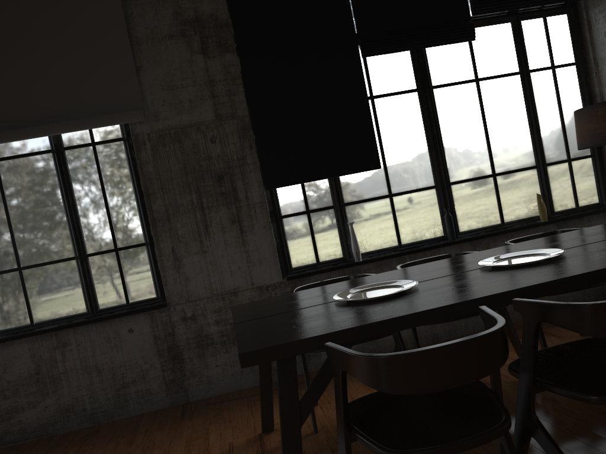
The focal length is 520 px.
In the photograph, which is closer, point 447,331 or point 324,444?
point 324,444

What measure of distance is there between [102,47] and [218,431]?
3608 mm

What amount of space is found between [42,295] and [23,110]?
172 cm

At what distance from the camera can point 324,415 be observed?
4.09 meters

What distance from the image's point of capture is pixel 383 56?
5460 millimetres

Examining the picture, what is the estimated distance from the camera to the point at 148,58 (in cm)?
499

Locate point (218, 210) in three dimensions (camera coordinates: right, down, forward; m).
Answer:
(-0.83, -0.32, 5.12)

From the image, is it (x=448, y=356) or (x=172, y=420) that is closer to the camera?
(x=448, y=356)

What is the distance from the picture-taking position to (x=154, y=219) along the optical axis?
16.5 ft

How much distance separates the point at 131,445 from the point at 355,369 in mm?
2977

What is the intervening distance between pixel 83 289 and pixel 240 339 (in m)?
2.95

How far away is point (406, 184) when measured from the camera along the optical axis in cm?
553

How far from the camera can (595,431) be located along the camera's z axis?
304 cm

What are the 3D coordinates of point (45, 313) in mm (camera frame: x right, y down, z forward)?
(-2443, 663, 4984)

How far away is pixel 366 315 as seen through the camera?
2644 millimetres

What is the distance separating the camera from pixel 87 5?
4.86 meters

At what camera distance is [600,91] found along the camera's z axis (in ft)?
18.9

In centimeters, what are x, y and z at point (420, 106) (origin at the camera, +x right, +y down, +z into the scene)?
(124, -146, 553)

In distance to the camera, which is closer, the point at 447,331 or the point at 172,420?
the point at 172,420

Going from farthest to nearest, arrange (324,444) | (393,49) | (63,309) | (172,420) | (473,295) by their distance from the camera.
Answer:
(393,49)
(63,309)
(172,420)
(324,444)
(473,295)

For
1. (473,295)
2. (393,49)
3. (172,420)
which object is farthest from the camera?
(393,49)

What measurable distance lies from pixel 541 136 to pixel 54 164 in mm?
5045

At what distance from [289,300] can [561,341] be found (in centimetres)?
269
